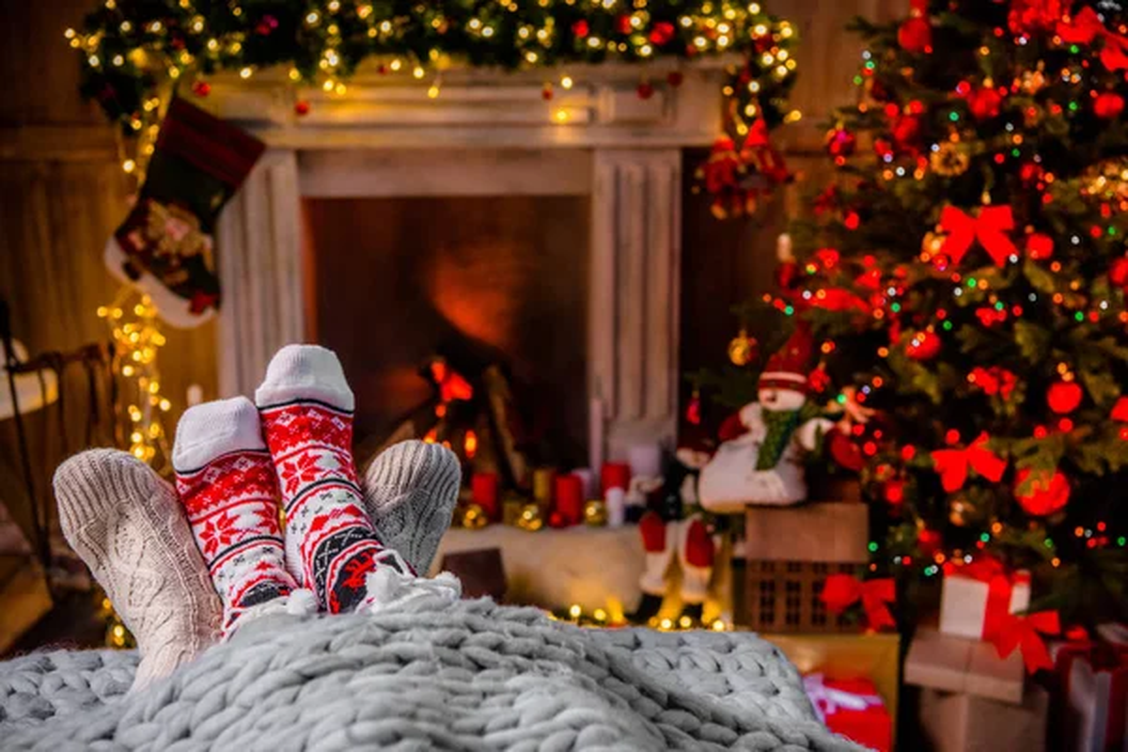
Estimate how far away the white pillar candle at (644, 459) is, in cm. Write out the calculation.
Endpoints: (626, 459), (662, 459)
Actual size ≈ 9.9 cm
Size in the image = 662 - 626 = 36 px
Focal length ≈ 1090 px
Distance = focal length × actual size / size in the image = 1090 × 9.9 / 36 = 299.8 cm
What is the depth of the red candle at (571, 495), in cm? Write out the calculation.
Endpoints: (570, 472), (570, 525)
Actual size ≈ 14.9 cm
Size in the image = 525 - 472 = 53 px
Distance = focal length × actual size / size in the image = 1090 × 14.9 / 53 = 306.4 cm
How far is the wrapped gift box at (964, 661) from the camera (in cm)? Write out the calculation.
Endpoints: (907, 654), (1025, 678)
Actual size ≈ 26.3 cm
Size in the image = √((1025 - 907)² + (678 - 654)²) = 120 px
Distance = focal length × actual size / size in the image = 1090 × 26.3 / 120 = 238.9 cm
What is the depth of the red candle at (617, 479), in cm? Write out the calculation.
Endpoints: (605, 461), (605, 494)
Actual size ≈ 9.3 cm
Size in the image = 494 - 461 = 33 px
Distance = focal length × actual size / size in the image = 1090 × 9.3 / 33 = 307.2 cm
